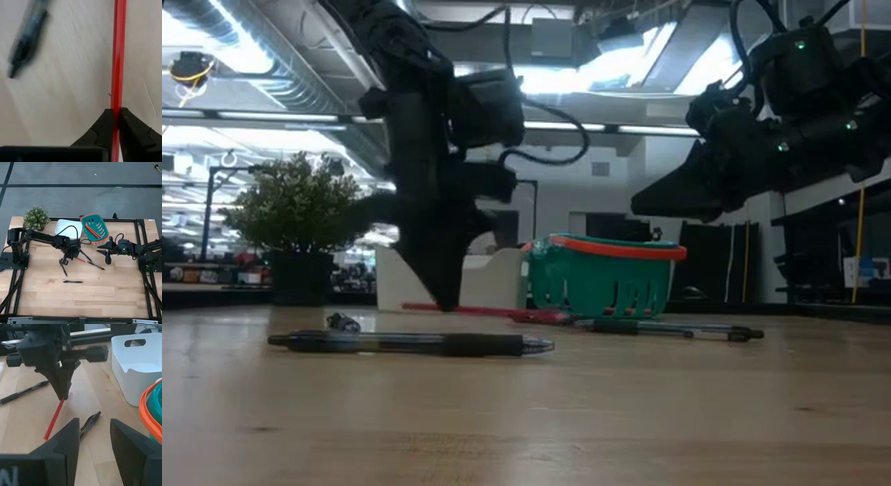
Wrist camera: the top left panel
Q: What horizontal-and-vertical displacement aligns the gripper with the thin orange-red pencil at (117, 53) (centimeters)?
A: 0.1 cm to the right and 4.1 cm up.
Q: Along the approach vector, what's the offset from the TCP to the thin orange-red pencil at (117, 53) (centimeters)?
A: 1.8 cm.
